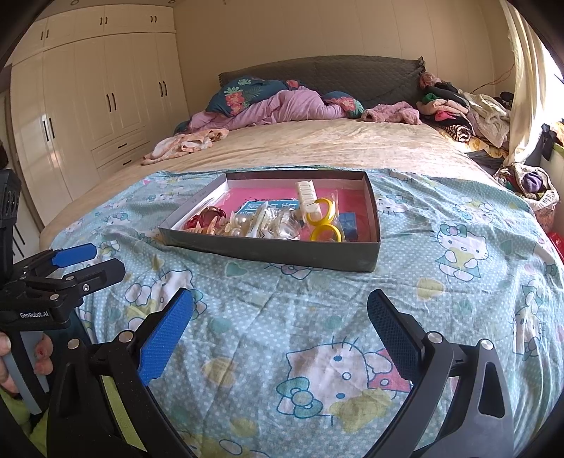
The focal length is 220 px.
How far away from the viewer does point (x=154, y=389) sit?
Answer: Roughly 14.1cm
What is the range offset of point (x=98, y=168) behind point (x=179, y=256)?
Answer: Roughly 125.5cm
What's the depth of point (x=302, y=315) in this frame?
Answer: Roughly 20.1cm
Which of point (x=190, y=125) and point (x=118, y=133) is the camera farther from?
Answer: Point (x=118, y=133)
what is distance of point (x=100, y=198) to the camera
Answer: Roughly 65.8cm
